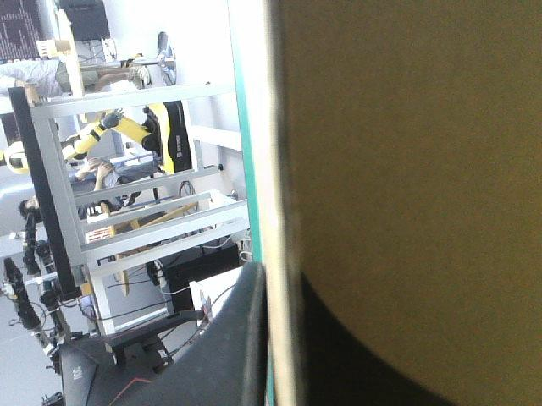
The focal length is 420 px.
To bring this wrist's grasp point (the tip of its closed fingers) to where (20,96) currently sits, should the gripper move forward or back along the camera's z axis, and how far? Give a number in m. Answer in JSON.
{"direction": "forward", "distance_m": 1.205}

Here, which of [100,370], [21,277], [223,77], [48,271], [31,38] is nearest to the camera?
[100,370]

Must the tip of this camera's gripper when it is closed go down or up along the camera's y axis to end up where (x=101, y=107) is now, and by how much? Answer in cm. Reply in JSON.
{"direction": "up", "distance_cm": 32.0}

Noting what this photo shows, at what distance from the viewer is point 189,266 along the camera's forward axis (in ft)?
7.154

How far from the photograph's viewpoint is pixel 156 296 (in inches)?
89.34

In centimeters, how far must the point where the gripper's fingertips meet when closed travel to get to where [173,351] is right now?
158.2

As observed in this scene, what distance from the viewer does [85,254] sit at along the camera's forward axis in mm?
1636

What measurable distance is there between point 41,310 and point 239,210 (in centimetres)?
95.6

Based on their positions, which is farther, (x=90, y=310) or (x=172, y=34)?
(x=172, y=34)

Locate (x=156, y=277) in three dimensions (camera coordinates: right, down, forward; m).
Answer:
(-0.580, 0.501, 2.191)

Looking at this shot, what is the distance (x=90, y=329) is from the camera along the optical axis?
1.991 m

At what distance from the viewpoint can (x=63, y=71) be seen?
10.324ft

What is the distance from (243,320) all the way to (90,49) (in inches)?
176.02

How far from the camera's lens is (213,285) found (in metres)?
1.549

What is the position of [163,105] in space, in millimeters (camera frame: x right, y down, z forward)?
(-801, -590, 3218)

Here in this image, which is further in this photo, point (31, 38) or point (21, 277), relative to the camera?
point (31, 38)

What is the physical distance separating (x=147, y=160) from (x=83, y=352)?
88.39 inches

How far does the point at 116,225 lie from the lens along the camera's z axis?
2.825m

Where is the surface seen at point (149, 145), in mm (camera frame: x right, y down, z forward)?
(-970, -298, 3449)

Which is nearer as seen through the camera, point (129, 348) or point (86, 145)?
point (129, 348)

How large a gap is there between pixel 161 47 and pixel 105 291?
7.110ft

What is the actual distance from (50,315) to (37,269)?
444 millimetres

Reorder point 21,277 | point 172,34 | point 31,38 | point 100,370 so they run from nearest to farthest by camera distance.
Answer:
point 100,370, point 21,277, point 172,34, point 31,38

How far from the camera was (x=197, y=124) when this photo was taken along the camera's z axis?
3110 millimetres

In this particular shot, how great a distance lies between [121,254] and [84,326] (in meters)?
0.424

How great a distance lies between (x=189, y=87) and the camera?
2.018 metres

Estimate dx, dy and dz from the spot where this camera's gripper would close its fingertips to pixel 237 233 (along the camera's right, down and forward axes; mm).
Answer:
(-166, 253, 2168)
